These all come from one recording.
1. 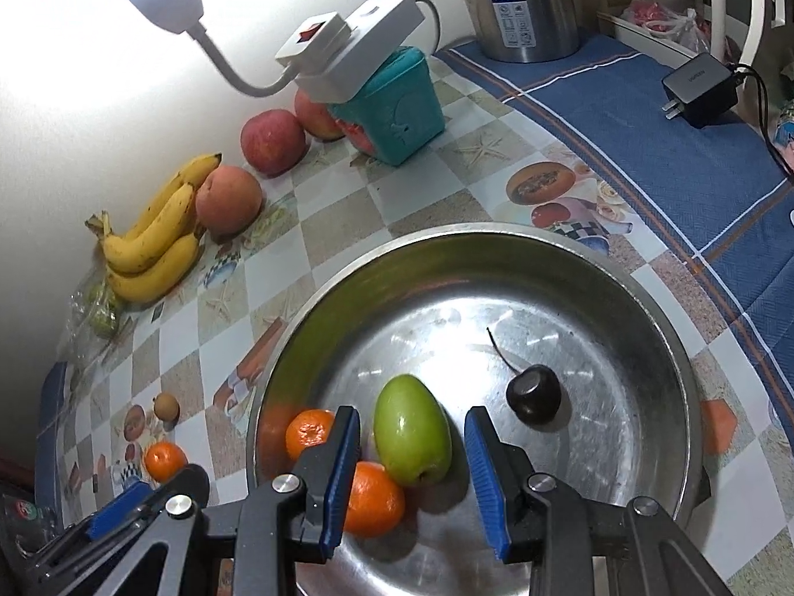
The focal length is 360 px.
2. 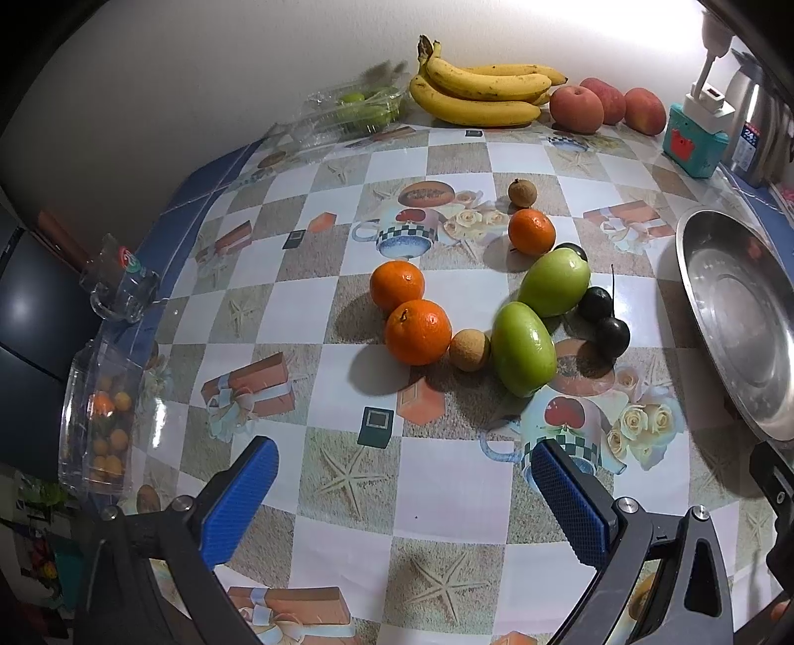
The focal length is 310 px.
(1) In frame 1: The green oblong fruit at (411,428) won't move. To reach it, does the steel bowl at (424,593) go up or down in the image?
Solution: Up.
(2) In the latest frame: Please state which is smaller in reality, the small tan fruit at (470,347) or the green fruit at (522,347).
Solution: The small tan fruit.
